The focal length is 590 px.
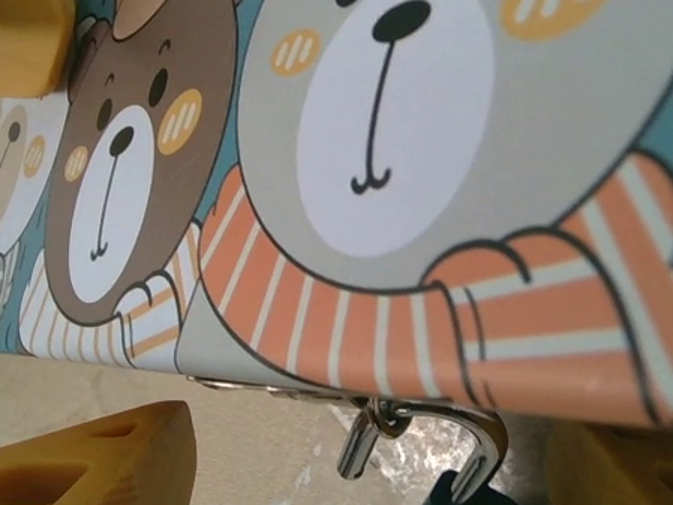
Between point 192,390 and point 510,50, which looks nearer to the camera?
point 510,50

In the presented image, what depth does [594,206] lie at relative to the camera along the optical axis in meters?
0.031

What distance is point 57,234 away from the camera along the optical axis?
0.089 meters

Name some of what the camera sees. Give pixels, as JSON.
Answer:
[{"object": "metal hasp", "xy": [367, 436]}]

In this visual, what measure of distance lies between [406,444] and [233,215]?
0.086 metres

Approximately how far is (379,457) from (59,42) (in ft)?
0.335

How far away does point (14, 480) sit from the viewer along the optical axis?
7.6cm

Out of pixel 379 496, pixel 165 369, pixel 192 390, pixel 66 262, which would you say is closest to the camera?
pixel 165 369

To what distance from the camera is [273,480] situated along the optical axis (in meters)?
0.154

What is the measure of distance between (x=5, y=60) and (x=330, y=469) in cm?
10.7

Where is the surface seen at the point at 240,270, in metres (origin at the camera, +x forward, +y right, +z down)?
(0.054, -0.009, 0.002)

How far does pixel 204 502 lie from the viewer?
0.173 metres

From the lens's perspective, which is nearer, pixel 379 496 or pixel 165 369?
pixel 165 369

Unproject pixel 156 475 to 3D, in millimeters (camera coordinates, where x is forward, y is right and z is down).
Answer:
(84, -24, 30)

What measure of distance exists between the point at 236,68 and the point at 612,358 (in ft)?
0.157

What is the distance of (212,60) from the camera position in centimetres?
6.6

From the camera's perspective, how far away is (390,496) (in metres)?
0.128

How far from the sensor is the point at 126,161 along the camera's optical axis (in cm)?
7.7
